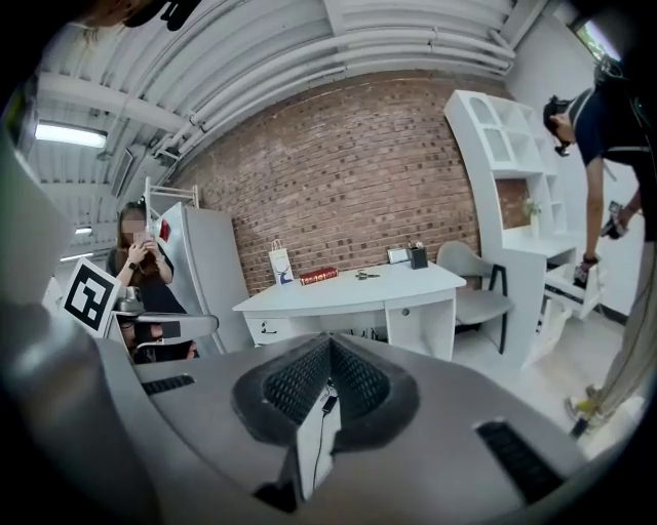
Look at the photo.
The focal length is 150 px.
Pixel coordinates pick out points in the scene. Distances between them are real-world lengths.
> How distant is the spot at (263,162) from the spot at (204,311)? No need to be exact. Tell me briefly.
Roughly 1.3 m.
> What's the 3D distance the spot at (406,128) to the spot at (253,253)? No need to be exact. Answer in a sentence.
The distance is about 1.7 m.
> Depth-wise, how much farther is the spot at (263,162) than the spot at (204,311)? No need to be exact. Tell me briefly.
Something like 0.3 m.
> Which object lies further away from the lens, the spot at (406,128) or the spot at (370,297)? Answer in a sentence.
It's the spot at (406,128).
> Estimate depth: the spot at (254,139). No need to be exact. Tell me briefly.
About 1.2 m.
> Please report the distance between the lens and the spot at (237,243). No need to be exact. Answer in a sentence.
It's about 1.4 m away.
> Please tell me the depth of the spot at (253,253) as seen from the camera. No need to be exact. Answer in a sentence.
I'd estimate 1.4 m.
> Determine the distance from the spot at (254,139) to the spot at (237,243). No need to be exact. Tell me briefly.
Estimated: 1.1 m.
